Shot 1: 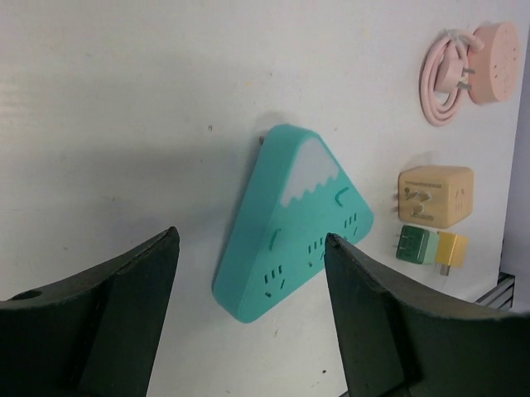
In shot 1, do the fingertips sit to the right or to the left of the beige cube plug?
Left
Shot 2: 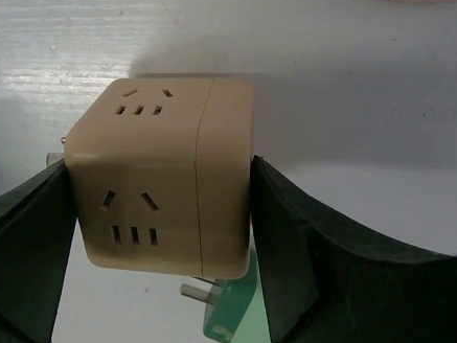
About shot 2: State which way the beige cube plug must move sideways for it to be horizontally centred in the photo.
Right
